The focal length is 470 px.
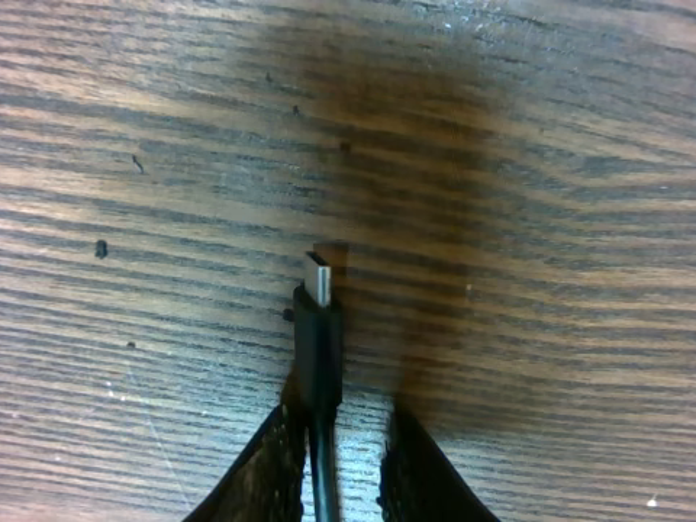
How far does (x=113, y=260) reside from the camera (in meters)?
0.096

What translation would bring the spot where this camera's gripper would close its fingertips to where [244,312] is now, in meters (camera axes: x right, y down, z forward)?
(-0.022, -0.024, 0.001)

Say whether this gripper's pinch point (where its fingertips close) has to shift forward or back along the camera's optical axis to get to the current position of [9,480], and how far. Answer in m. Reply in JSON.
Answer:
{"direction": "forward", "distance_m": 0.020}

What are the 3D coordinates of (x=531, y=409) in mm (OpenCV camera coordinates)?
(38, 30, 96)

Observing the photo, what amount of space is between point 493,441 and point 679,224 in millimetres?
55

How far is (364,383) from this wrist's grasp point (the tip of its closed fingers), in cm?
1.0

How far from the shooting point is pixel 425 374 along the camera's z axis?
9.6cm

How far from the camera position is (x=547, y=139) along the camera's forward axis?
0.081m

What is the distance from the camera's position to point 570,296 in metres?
0.088

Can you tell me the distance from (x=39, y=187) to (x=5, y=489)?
78mm

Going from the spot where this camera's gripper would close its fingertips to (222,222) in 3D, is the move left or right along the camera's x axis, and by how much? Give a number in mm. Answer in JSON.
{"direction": "left", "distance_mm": 25}

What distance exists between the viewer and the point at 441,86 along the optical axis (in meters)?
0.081

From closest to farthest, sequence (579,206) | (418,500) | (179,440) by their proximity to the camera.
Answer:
(418,500) < (579,206) < (179,440)

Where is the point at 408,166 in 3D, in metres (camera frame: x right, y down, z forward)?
(0.011, -0.017, 0.085)

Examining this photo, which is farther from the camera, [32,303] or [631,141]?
[32,303]

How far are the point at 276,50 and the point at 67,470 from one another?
0.351 feet

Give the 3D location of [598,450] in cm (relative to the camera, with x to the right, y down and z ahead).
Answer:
(5.2, 3.9, 9.6)

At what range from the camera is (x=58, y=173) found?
92mm

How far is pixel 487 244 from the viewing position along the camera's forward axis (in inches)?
3.43

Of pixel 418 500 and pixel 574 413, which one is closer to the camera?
pixel 418 500

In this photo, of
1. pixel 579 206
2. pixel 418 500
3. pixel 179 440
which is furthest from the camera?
pixel 179 440

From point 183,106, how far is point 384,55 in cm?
3.8

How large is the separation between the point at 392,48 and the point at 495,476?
0.089m

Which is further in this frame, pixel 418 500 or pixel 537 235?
pixel 537 235

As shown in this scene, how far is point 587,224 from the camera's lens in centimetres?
8.4

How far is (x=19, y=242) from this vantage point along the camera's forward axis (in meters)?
0.097
